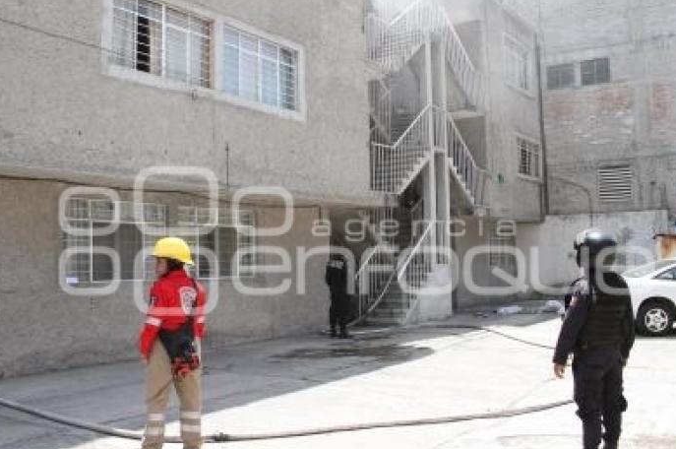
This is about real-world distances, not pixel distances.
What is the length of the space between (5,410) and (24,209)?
3073 millimetres

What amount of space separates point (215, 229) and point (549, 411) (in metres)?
6.78

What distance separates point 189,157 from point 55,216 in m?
1.88

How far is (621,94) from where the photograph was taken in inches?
874

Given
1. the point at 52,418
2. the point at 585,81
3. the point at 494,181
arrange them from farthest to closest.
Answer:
the point at 585,81 → the point at 494,181 → the point at 52,418

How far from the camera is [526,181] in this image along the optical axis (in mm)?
21733

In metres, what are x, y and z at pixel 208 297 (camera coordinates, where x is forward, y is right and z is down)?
(11.64, -2.11, 1.19)

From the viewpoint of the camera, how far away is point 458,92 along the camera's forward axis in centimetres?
1829

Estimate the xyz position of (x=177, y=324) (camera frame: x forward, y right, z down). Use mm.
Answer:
(5194, -1162, 724)

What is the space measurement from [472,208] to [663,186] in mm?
7628

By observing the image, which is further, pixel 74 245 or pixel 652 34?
pixel 652 34

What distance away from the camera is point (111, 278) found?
1007 centimetres

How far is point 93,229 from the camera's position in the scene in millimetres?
9838

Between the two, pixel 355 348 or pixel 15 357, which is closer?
pixel 15 357

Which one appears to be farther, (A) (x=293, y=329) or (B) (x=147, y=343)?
(A) (x=293, y=329)

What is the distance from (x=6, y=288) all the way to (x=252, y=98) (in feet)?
14.6

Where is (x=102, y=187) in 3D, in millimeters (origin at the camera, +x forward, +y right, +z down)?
(9772, -3193, -500)

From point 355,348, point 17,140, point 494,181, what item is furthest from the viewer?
point 494,181

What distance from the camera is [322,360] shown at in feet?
32.7

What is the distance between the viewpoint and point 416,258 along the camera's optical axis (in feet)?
51.0

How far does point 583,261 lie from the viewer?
16.2 feet

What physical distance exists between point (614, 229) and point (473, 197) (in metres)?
6.31

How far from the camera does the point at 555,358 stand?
489cm
